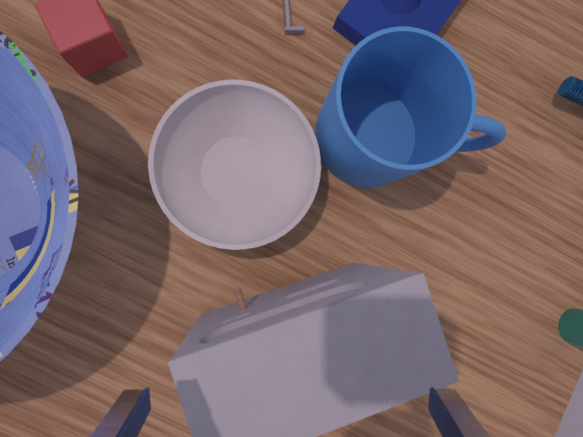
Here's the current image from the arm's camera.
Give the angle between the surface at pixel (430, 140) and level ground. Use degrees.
89°
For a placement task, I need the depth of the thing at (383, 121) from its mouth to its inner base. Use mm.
76 millimetres
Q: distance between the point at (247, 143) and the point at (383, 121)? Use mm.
107 millimetres
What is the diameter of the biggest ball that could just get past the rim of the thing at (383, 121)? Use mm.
79 millimetres
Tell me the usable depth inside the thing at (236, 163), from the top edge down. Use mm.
31 millimetres
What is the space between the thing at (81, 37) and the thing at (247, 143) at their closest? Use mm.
61 millimetres
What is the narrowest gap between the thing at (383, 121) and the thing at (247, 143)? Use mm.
6 millimetres
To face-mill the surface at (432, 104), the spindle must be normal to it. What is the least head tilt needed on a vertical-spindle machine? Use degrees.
89°
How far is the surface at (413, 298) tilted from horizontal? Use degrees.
0°
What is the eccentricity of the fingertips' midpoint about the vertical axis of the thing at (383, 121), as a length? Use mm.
159 millimetres
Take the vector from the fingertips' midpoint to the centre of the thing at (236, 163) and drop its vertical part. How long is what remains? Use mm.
110 millimetres
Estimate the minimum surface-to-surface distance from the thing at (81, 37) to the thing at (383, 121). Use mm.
147 millimetres
